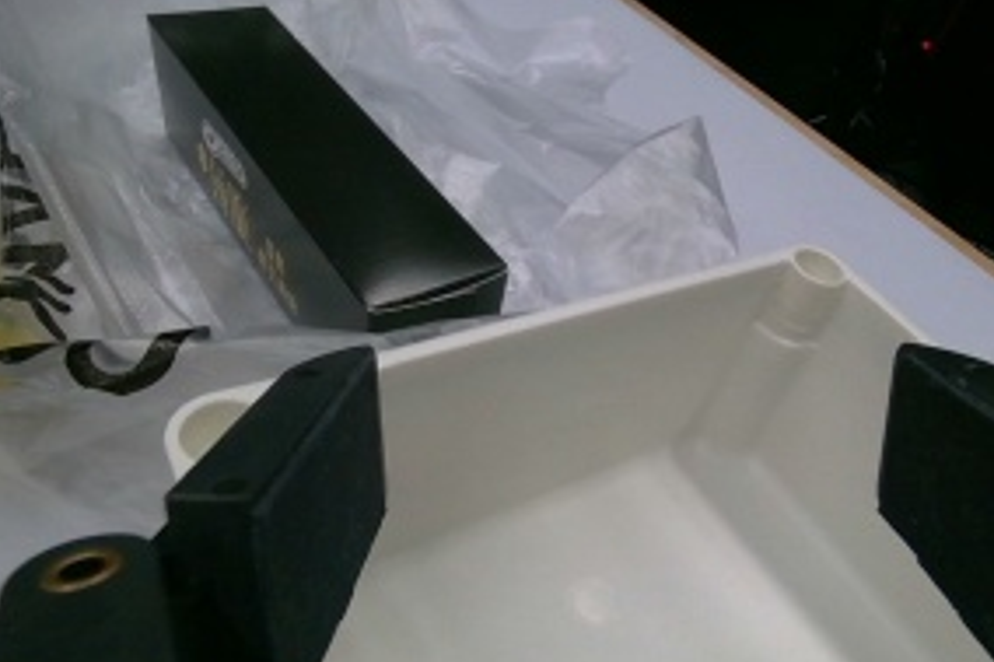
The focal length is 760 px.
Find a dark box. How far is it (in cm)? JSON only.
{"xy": [372, 260], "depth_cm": 22.2}
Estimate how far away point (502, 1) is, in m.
0.51
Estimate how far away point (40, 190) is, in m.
0.22
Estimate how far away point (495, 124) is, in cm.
33.4
